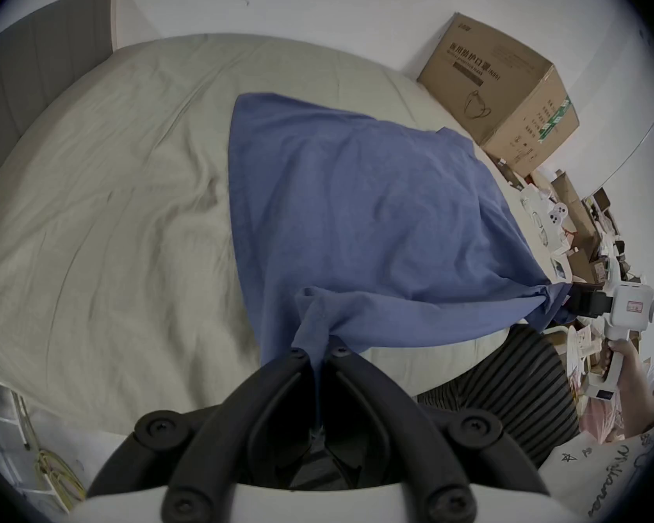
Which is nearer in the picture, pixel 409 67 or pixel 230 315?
pixel 230 315

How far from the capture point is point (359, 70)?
575 millimetres

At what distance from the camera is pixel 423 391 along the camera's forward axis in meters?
0.20

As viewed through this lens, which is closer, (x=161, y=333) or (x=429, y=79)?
(x=161, y=333)

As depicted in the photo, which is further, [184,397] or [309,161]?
[309,161]

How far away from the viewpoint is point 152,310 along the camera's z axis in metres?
0.15

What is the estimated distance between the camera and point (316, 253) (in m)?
0.21

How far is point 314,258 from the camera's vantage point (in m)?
0.21

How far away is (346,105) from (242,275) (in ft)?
1.36

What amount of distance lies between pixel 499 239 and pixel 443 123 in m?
0.50

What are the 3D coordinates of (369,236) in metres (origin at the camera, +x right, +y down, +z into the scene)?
(0.048, -0.028, 0.244)

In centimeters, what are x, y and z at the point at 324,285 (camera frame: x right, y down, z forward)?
(-0.2, 2.1, 19.9)

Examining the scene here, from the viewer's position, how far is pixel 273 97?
1.008ft

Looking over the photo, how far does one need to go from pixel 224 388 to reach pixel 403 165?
0.37 metres

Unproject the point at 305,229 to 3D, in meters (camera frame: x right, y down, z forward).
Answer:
(-0.021, -0.031, 0.217)

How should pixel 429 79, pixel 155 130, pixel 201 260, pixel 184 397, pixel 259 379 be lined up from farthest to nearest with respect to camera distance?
pixel 429 79 → pixel 155 130 → pixel 201 260 → pixel 184 397 → pixel 259 379

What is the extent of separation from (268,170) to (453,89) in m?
1.03

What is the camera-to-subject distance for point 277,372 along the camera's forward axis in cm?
7.6

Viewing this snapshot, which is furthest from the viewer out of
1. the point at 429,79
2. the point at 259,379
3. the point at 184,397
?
the point at 429,79

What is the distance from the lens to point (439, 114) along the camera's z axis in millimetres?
632

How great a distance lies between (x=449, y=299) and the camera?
238 mm

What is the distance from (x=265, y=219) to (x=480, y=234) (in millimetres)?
327

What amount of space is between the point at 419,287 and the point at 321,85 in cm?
48.5
